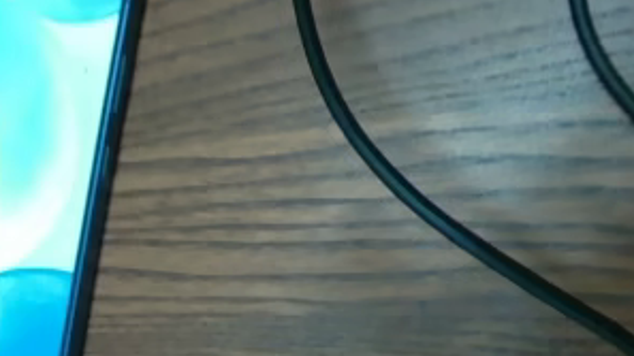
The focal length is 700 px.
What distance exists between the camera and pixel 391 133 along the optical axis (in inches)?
7.80

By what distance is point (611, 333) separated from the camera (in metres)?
0.153

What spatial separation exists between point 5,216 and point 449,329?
148 mm

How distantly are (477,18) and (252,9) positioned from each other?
68 millimetres

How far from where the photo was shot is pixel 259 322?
21.3 centimetres

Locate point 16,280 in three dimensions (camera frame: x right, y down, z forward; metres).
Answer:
(-0.099, 0.034, 0.232)

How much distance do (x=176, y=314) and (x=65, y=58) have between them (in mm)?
89

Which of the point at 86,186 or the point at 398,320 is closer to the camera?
the point at 398,320

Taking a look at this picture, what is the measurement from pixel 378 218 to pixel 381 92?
3.6cm

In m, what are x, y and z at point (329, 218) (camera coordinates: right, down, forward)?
(0.004, 0.012, 0.205)

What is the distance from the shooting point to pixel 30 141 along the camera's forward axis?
8.99 inches

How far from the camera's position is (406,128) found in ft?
0.645

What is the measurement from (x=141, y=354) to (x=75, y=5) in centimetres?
11.4

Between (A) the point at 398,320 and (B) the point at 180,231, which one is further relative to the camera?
(B) the point at 180,231

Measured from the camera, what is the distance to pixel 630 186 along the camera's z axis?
0.582 feet

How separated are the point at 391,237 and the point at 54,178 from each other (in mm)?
110

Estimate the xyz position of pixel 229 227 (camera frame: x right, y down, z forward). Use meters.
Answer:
(-0.027, 0.015, 0.215)

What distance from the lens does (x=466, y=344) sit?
192 millimetres

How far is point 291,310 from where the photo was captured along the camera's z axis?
20.9 cm

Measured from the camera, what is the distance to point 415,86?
0.195 meters
